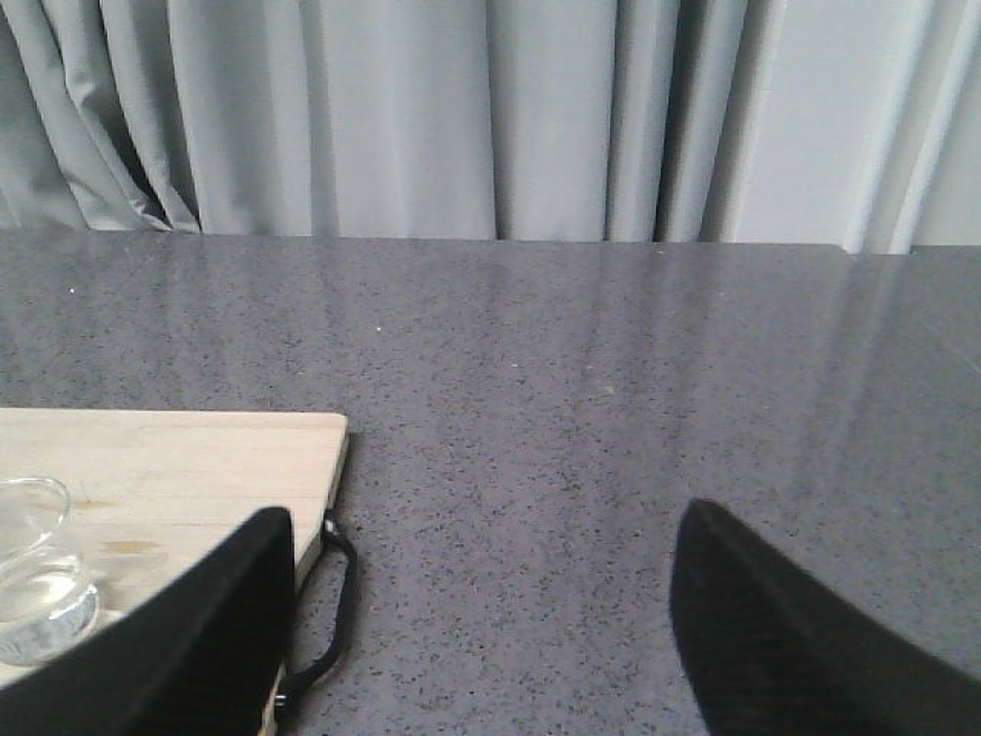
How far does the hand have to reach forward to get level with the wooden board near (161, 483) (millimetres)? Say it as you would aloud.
Two hundred fifty-seven millimetres
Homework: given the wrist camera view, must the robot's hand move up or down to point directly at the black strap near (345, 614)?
Down
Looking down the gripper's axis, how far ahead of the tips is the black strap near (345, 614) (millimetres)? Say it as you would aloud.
One hundred eighty-two millimetres
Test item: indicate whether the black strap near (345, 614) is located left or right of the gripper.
Left
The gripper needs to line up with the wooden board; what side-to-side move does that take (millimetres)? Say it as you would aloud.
Left: one hundred seventy-six millimetres
